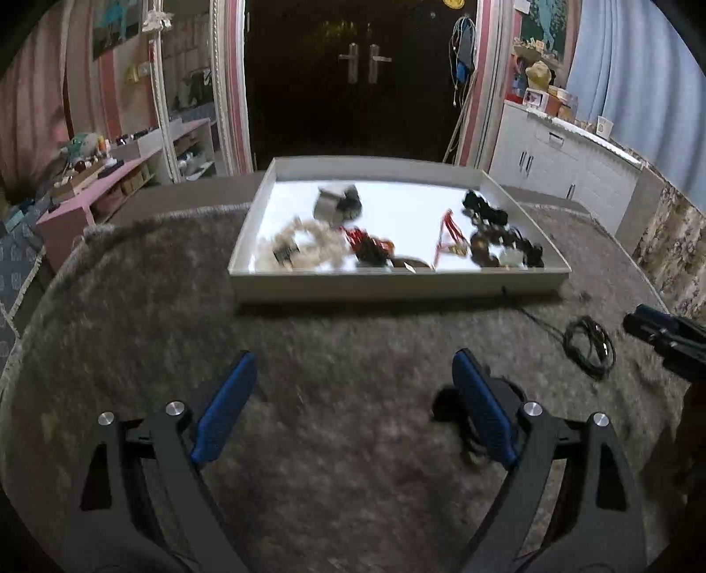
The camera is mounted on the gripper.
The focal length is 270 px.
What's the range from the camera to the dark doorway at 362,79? About 1.356 m
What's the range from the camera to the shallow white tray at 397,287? About 0.212 m
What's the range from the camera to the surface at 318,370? About 0.175 m
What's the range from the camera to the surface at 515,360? About 0.185 m
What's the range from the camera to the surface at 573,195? About 0.864 m
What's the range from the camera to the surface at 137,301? About 0.200 m
